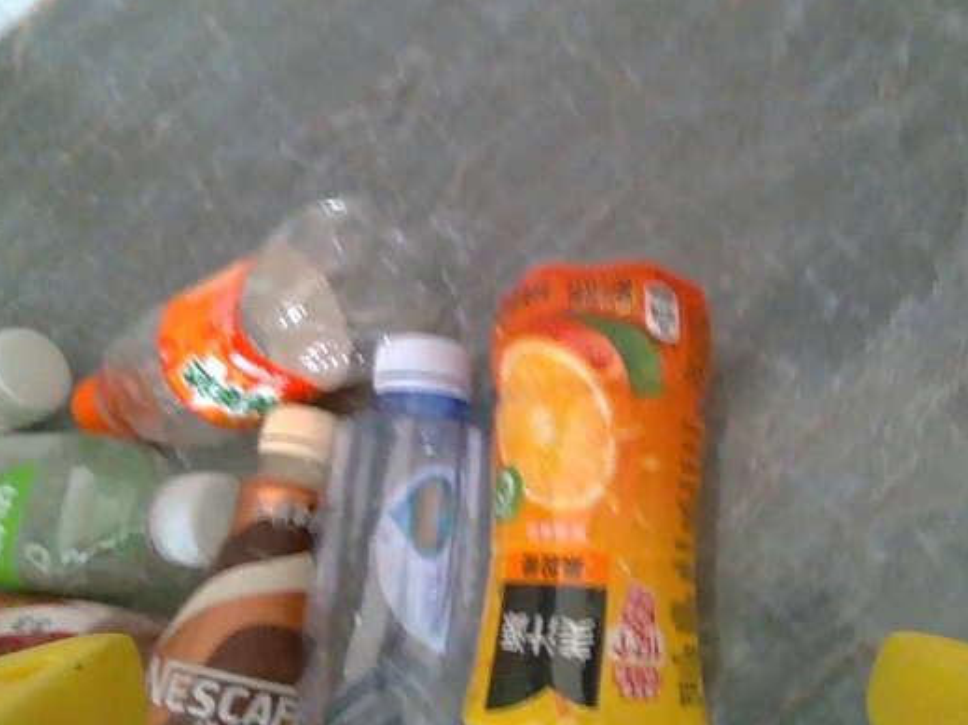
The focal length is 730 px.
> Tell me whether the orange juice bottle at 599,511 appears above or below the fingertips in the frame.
above
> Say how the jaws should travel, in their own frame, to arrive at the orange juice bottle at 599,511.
2.3 cm to the right; 3.2 cm down; 8.0 cm forward
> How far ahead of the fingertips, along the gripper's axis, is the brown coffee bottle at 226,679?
8.3 cm
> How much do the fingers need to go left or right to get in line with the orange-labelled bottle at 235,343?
8.8 cm to the left
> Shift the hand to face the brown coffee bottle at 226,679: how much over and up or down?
8.0 cm to the left; 9.4 cm down
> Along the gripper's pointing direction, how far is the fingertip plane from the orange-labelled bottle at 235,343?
15.3 cm
